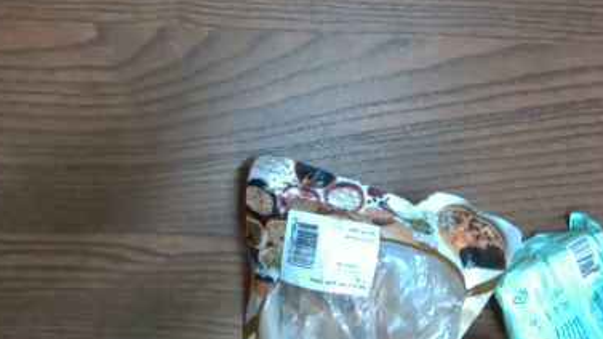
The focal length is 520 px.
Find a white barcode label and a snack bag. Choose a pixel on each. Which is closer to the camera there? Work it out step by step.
White barcode label: pixel (331, 245), depth: about 27.0 cm
Snack bag: pixel (573, 317), depth: about 31.2 cm
Depths: 27.0 < 31.2
Closer to the camera: white barcode label
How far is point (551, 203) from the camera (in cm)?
33.0
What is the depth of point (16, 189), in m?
0.299
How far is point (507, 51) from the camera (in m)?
0.323
